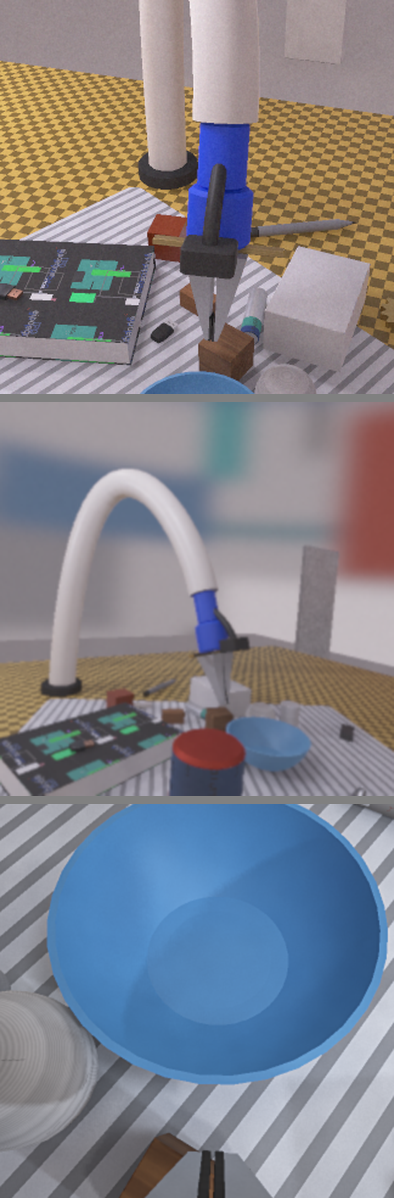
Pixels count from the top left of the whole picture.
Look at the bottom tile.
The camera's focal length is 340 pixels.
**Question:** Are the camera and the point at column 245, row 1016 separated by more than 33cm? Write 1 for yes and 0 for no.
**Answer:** 0

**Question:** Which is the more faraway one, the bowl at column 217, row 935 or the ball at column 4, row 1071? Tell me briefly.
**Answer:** The bowl is further.

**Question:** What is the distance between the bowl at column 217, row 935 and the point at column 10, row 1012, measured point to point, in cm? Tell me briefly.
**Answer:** 9.8cm

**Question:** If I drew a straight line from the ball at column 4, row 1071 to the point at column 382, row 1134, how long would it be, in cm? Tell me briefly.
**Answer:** About 14.7cm, straight-line.

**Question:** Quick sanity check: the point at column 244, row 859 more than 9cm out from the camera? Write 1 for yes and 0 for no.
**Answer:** 1

